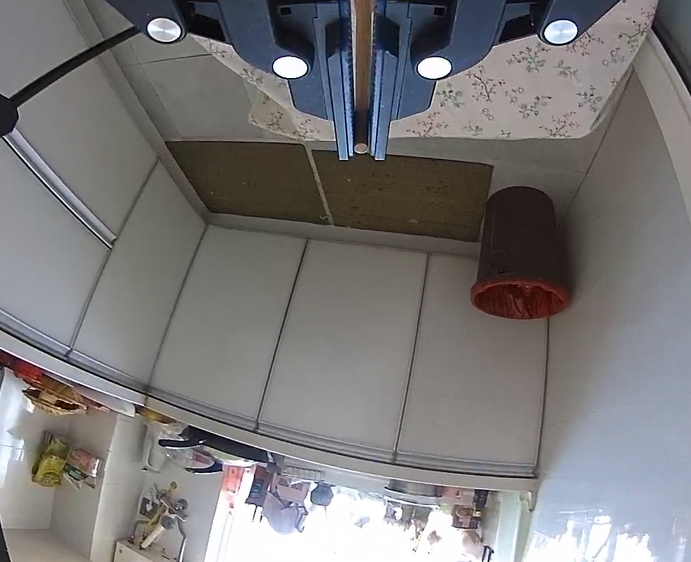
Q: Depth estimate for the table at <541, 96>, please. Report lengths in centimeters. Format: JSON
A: {"result_cm": 45.6}
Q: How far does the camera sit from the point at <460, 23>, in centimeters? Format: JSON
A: {"result_cm": 6.2}
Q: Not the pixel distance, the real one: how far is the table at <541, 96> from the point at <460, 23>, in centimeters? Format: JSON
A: {"result_cm": 50.3}
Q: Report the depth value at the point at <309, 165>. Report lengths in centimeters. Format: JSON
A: {"result_cm": 112.3}
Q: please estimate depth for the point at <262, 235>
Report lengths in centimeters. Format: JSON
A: {"result_cm": 137.9}
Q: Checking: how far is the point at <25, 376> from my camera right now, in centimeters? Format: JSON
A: {"result_cm": 96.7}
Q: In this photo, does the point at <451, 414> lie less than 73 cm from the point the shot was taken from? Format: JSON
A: {"result": false}
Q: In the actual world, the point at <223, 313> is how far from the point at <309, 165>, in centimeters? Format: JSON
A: {"result_cm": 54.0}
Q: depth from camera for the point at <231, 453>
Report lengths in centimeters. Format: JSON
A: {"result_cm": 121.0}
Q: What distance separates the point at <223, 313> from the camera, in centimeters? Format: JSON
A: {"result_cm": 125.9}
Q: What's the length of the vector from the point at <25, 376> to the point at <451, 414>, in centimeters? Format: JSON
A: {"result_cm": 131.0}
